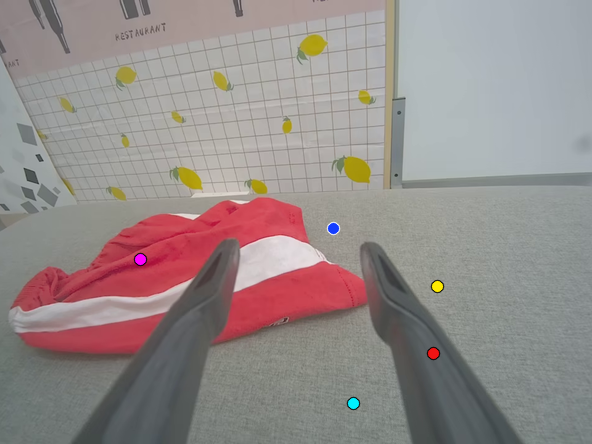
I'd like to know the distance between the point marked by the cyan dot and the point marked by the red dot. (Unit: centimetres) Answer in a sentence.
The real-world distance between the point marked by the cyan dot and the point marked by the red dot is approximately 15.7 cm.
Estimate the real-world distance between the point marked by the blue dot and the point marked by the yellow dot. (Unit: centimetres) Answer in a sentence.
The estimated distance from the point marked by the yellow dot to the point marked by the blue dot is 13.7 cm.
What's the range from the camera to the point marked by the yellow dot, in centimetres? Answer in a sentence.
Measured from the camera, the point marked by the yellow dot is 26.9 cm away.
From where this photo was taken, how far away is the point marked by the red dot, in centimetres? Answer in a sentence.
Looking through the camera, the point marked by the red dot is about 6.9 cm away.
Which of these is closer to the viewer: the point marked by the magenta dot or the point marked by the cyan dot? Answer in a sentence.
Of the point marked by the cyan dot and the point marked by the magenta dot, the one nearer the lens is the point marked by the cyan dot.
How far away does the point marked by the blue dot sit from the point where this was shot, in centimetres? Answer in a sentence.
The camera is separated from the point marked by the blue dot by 37.1 cm.
